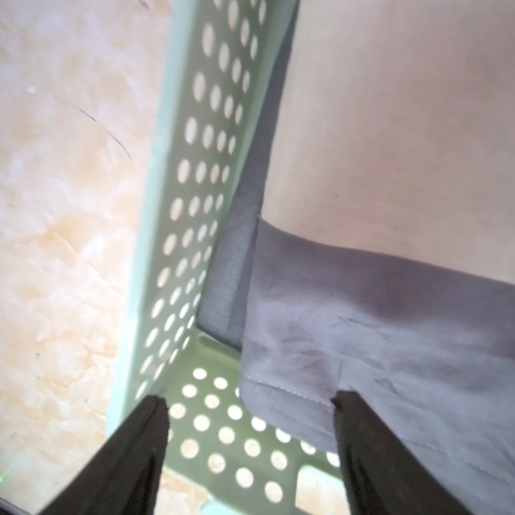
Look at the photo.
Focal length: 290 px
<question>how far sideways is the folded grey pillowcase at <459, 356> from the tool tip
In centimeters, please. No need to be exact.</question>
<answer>right: 8 cm</answer>
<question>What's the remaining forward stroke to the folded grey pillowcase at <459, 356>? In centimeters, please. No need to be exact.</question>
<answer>around 2 cm</answer>
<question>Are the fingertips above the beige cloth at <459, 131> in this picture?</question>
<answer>no</answer>
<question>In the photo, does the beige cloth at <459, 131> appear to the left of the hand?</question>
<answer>no</answer>
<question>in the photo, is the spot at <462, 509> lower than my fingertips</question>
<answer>yes</answer>
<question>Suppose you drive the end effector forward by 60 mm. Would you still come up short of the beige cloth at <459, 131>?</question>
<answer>no</answer>
